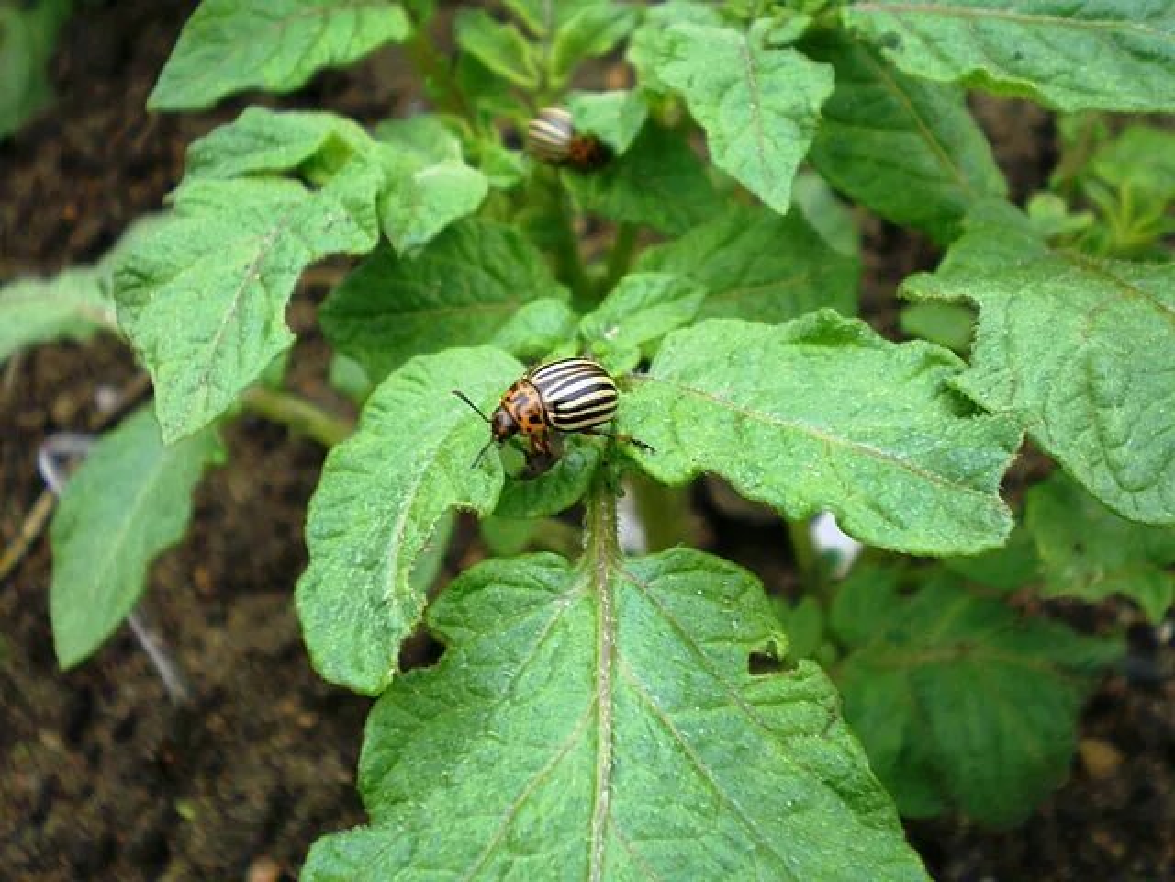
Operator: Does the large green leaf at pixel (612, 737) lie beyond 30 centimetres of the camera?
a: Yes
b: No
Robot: b
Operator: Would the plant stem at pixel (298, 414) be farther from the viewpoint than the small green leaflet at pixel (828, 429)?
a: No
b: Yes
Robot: b
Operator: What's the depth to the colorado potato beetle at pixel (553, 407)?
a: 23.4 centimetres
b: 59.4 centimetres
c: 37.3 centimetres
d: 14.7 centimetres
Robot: d
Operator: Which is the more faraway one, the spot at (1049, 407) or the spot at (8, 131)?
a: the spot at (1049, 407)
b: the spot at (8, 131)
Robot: b
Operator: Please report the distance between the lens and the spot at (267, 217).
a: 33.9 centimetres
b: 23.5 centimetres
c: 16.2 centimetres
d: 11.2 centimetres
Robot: c
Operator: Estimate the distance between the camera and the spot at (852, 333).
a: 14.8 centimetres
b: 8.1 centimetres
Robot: a
